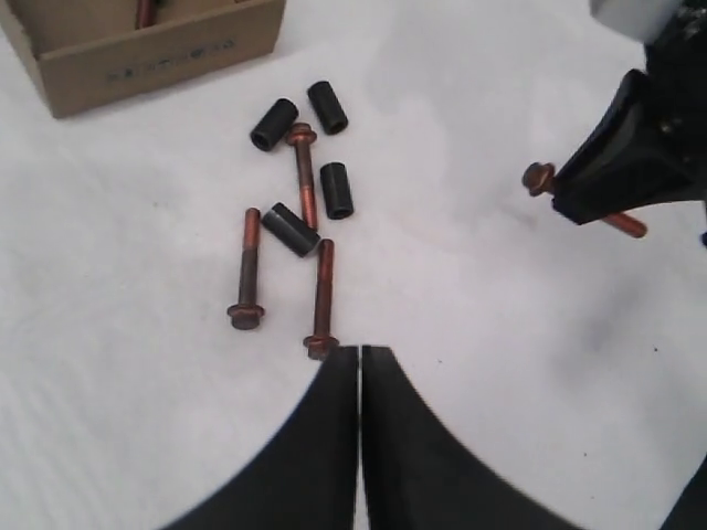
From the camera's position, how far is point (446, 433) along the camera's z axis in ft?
0.27

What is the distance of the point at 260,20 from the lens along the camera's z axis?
1.104 feet

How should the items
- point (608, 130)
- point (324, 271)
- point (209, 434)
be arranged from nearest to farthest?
point (608, 130)
point (209, 434)
point (324, 271)

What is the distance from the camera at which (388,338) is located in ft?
1.04

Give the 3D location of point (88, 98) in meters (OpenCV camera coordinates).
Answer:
(-0.148, -0.080, 0.307)

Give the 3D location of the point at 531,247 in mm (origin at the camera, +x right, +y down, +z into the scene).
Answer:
(121, 5, 374)

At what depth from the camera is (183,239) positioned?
30.4cm

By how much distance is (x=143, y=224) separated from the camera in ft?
0.99

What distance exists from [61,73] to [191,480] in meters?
0.21

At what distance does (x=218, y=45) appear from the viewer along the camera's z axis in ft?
1.09

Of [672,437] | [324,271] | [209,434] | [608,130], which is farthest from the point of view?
[672,437]

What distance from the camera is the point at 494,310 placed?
345mm

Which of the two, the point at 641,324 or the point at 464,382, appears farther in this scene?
the point at 641,324

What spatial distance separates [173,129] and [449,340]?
0.682 feet

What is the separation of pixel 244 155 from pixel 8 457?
0.20 metres

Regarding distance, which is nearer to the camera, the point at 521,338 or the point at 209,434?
the point at 209,434

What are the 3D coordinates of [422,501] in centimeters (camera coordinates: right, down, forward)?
(0.8, 3.0, 6.4)

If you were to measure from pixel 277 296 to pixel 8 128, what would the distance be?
0.564 ft

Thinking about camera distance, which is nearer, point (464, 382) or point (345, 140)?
point (464, 382)

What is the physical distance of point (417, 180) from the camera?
1.205 ft

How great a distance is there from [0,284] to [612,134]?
292 millimetres

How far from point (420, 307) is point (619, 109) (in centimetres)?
15.4

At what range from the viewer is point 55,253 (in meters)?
0.28
